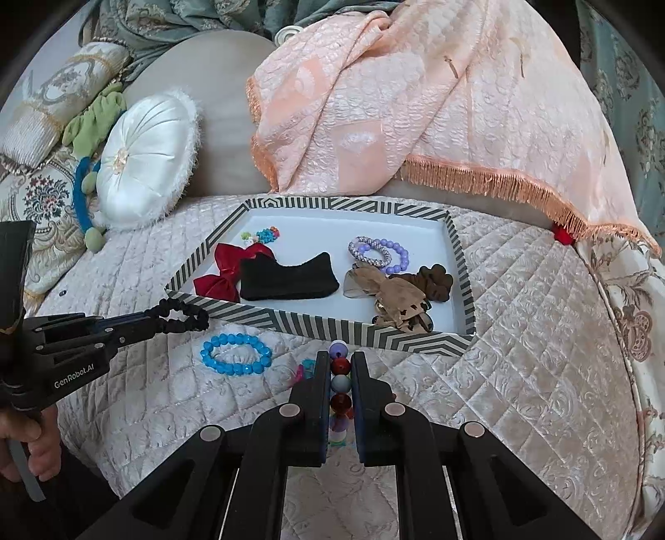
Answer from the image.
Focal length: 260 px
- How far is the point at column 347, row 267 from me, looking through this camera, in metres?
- 0.309 m, roughly.
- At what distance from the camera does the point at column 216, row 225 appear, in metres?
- Its depth is about 0.429 m.
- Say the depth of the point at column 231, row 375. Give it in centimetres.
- Maybe 21.4 cm.
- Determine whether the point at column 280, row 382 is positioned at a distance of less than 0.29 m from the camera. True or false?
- True.
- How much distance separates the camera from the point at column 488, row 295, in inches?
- 10.5 in, roughly.
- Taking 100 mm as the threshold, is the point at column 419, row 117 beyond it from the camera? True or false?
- True.
